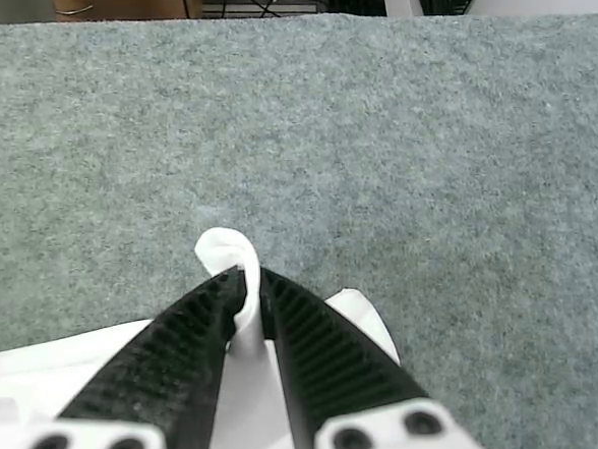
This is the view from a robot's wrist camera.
**Question:** Assess if the spot at (78, 380) is at a larger distance from the camera than the spot at (515, 188). (Y/N)
**Answer:** N.

**Question:** how far the spot at (344, 238) from the spot at (291, 62)
(Unit: millimeters) Use a full sentence.
**Answer:** The 3D distance between the spot at (344, 238) and the spot at (291, 62) comes to 122 mm.

**Question:** I'd like to know the distance between the spot at (518, 78) and the spot at (342, 93). (Unit: millimeters) Use a full sentence.
**Answer:** The vector from the spot at (518, 78) to the spot at (342, 93) has a length of 120 mm.

**Question:** How far away does the spot at (342, 93) sit from the point where this was shot, in millimeters? Use a full sentence.
**Answer:** From the viewpoint of this photo, the spot at (342, 93) is 291 mm away.

**Question:** Depth estimate for the spot at (344, 238), please. (Unit: millimeters) Use a full sentence.
**Answer:** Measured from the camera, the spot at (344, 238) is 258 mm away.

**Question:** The spot at (261, 209) or the spot at (518, 78): which one is farther away from the camera? Use a full sentence.
**Answer:** Of the spot at (261, 209) and the spot at (518, 78), the one with the larger depth is the spot at (518, 78).

